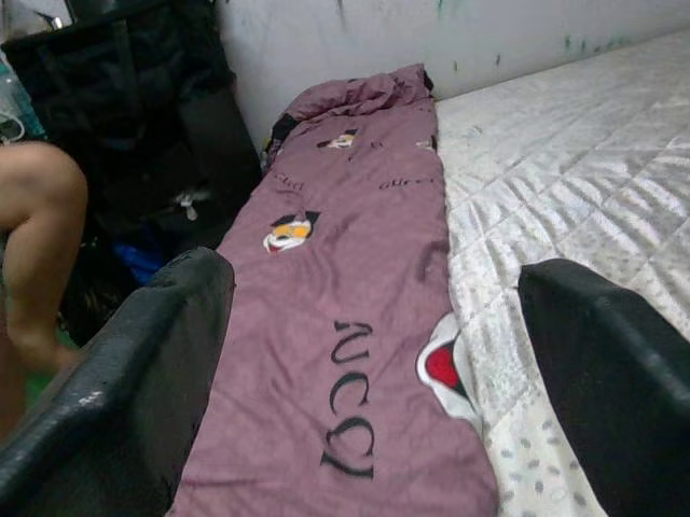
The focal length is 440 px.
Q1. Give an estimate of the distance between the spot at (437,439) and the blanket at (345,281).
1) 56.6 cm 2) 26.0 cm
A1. 2) 26.0 cm

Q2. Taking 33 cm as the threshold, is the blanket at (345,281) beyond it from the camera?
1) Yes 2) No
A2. 1) Yes

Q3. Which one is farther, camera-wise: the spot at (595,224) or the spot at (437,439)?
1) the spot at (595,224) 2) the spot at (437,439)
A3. 1) the spot at (595,224)

